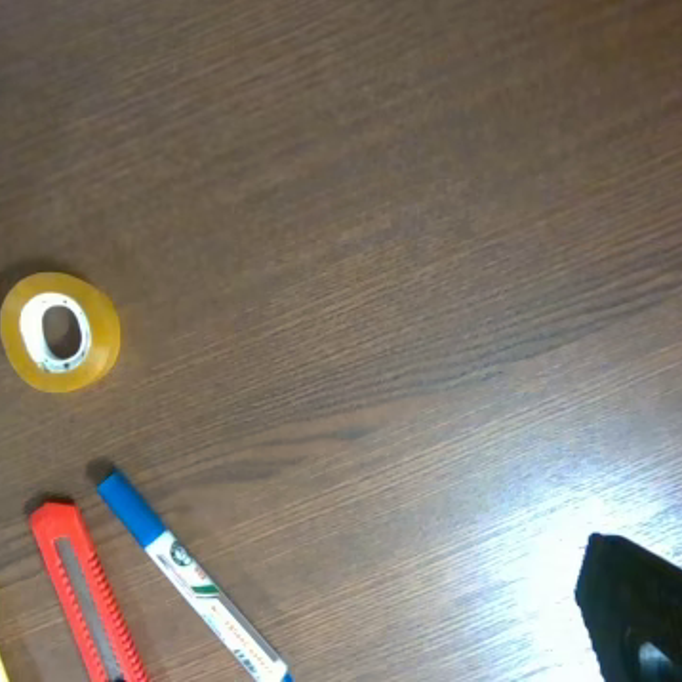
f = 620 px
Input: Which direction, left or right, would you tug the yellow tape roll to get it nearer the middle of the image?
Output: right
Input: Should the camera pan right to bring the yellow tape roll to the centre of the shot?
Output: no
